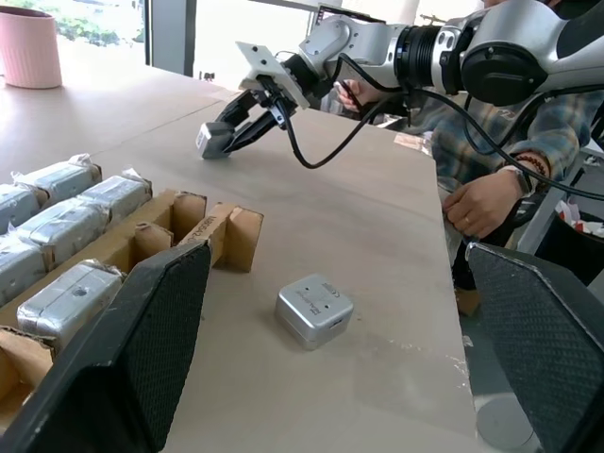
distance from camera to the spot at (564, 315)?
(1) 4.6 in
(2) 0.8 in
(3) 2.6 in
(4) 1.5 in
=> (3) 2.6 in
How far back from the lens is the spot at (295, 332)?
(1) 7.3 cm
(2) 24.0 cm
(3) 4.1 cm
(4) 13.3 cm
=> (2) 24.0 cm
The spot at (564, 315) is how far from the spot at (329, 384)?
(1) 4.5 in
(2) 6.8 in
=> (2) 6.8 in
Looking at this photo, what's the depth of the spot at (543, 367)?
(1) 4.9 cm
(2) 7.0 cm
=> (2) 7.0 cm
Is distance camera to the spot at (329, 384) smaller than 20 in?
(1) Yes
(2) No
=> (1) Yes
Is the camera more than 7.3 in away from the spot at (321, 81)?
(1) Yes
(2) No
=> (1) Yes
